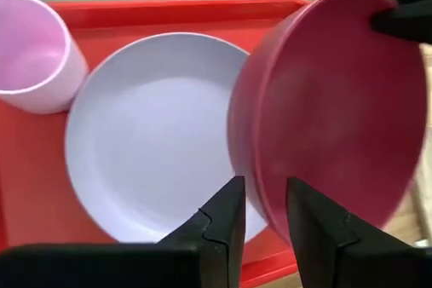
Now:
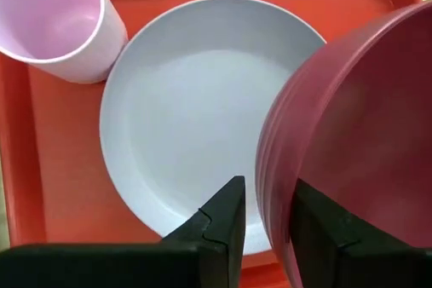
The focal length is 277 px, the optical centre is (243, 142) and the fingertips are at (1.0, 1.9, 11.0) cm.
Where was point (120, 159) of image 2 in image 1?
[88, 182]
